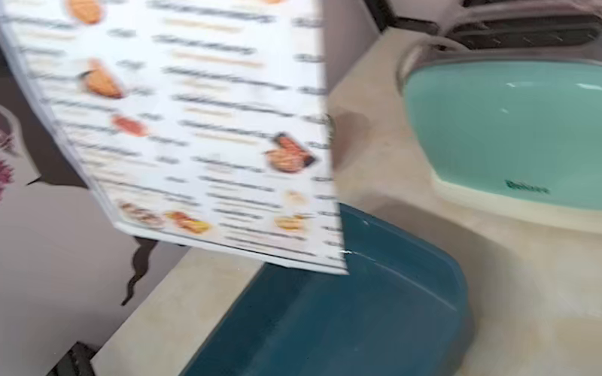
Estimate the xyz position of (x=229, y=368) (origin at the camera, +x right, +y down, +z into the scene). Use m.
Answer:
(-0.075, 0.188, 0.605)

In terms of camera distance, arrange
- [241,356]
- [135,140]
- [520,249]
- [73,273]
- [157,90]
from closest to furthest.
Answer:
[157,90] → [135,140] → [520,249] → [241,356] → [73,273]

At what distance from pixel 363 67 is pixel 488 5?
0.422m

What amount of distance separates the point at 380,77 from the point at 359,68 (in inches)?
2.62

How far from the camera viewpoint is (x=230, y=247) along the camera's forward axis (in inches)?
10.86

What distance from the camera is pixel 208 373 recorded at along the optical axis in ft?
1.950

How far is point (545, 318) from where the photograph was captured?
1.500ft

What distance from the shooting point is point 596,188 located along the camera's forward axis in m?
0.423

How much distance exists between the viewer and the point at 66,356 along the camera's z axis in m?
0.853

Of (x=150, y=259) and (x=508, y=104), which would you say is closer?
(x=508, y=104)

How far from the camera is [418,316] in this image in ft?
1.741

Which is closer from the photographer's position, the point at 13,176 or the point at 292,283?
the point at 292,283

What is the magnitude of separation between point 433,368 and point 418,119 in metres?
0.225

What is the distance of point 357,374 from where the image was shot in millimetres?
535

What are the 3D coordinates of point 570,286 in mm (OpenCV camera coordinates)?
(260, 87, 459)

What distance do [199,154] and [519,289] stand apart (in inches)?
15.24

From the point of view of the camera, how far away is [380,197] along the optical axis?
67.4 centimetres

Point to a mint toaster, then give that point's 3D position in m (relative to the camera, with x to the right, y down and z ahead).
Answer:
(551, 120), at (0.212, -0.053, 0.397)
